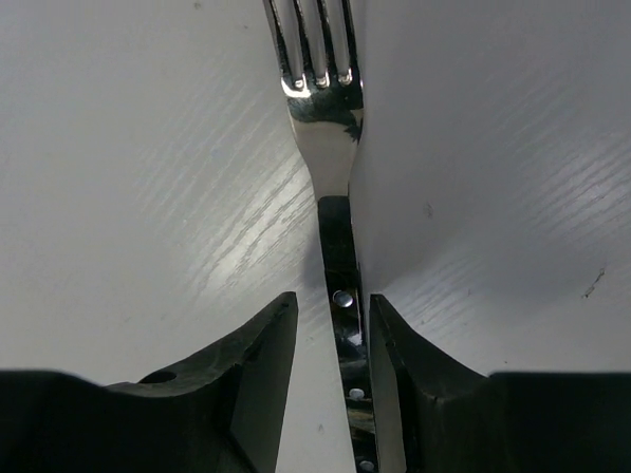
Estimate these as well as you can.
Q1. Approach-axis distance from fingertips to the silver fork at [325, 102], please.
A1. 1.4 in

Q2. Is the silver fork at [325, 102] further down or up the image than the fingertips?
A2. up

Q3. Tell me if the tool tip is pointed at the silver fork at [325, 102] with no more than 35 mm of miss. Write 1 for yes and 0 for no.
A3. 0

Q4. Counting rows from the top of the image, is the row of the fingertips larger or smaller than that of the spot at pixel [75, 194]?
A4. larger

